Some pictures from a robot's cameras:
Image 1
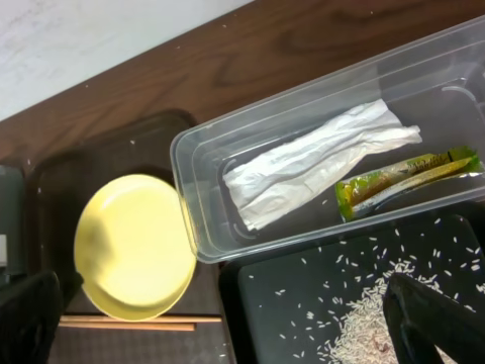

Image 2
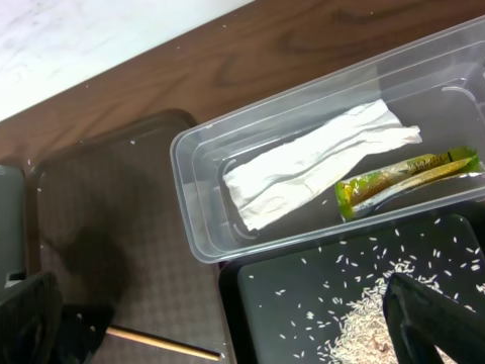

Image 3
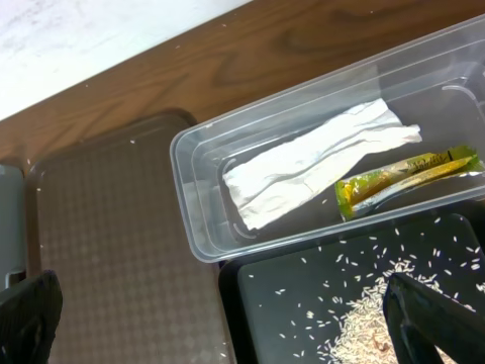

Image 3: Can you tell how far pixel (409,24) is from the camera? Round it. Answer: Approximately 38cm
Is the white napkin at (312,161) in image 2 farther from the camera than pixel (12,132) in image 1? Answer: No
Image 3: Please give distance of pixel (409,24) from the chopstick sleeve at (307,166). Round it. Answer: Approximately 20cm
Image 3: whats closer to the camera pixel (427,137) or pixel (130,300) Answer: Pixel (427,137)
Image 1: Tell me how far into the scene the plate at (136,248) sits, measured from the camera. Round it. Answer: Approximately 43cm
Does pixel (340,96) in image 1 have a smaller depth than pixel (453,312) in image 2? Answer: No
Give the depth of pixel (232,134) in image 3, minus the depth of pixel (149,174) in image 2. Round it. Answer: -6cm
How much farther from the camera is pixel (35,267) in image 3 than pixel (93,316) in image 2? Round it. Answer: 9cm
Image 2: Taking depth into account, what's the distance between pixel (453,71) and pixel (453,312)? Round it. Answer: Approximately 35cm
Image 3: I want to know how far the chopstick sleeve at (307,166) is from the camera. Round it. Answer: Approximately 37cm
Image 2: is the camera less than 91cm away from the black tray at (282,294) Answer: Yes
